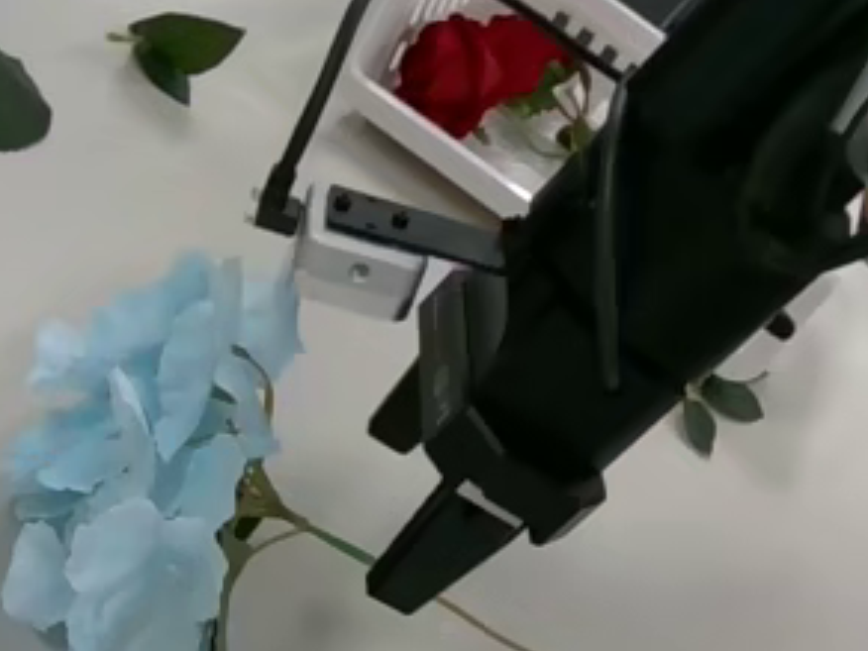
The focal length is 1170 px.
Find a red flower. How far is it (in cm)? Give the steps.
Position in the image: (456, 72)
Opposite edges: (434, 21), (507, 100)
Size in the image = sqrt((507 - 434)**2 + (100 - 21)**2) = 108 px
True size ~ 7.8 cm
Depth = focal length * true size / size in the image = 1170 * 7.8 / 108 = 84.5 cm
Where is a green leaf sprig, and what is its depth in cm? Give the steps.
Position in the image: (167, 52)
Opposite edges: (150, 17), (212, 68)
Size in the image = sqrt((212 - 150)**2 + (68 - 17)**2) = 80 px
True size ~ 5.0 cm
Depth = focal length * true size / size in the image = 1170 * 5.0 / 80 = 73.1 cm
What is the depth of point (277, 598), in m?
0.476
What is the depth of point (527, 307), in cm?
37.8
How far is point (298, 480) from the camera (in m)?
0.534
